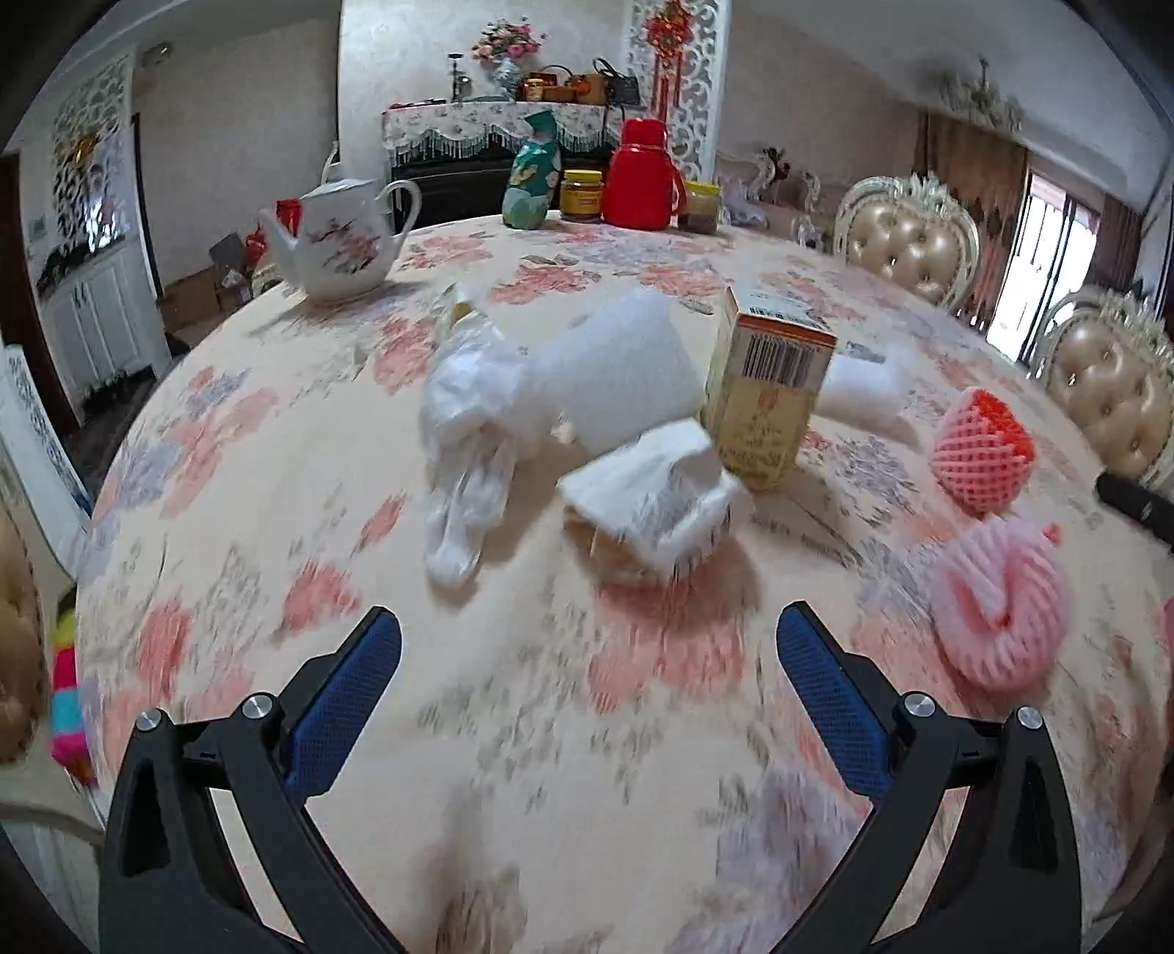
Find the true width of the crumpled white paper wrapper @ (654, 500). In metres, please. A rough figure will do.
Around 0.05 m, I'd say.
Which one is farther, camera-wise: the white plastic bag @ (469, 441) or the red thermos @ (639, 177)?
It would be the red thermos.
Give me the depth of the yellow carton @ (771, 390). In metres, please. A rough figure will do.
Maybe 0.20 m.
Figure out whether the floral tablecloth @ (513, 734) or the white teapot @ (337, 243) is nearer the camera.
The floral tablecloth is closer to the camera.
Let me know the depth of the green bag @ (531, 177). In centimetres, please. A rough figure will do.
The camera is 67 cm from the green bag @ (531, 177).
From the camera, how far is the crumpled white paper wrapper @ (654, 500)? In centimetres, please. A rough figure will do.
Close to 17 cm.
